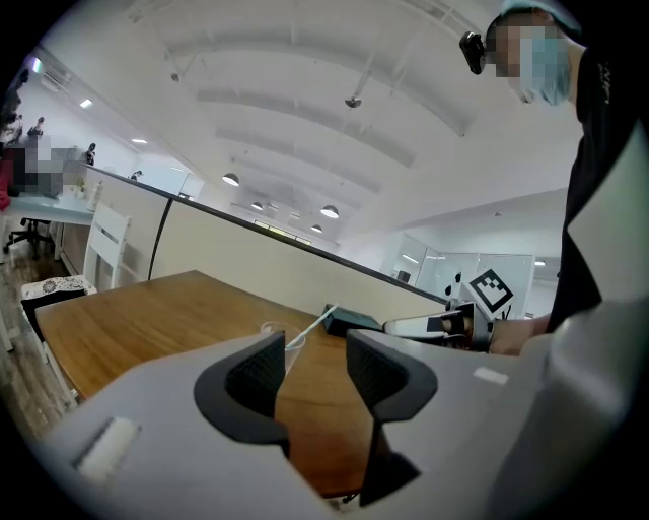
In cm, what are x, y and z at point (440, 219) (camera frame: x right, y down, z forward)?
(190.1, -62.5, 209.4)

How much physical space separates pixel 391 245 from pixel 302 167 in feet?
10.887

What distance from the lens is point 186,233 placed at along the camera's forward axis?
1.816 ft

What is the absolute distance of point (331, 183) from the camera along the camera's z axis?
4406 millimetres

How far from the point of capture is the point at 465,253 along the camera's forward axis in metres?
3.110

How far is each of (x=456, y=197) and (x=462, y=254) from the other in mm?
2424

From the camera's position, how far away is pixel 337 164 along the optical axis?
3.632 metres

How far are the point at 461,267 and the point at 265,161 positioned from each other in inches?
249.37

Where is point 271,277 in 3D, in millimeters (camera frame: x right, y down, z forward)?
(-222, 83, 630)

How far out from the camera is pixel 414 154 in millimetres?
2605

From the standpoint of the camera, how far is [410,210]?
274.5 cm

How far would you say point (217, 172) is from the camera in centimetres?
393.9

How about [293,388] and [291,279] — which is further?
[291,279]

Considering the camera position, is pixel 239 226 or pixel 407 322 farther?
pixel 239 226

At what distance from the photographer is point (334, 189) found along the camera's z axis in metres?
4.628

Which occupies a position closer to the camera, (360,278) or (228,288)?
(228,288)

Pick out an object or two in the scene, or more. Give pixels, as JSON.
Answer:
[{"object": "cup", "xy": [293, 350]}]

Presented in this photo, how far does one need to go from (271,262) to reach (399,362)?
2.044 feet
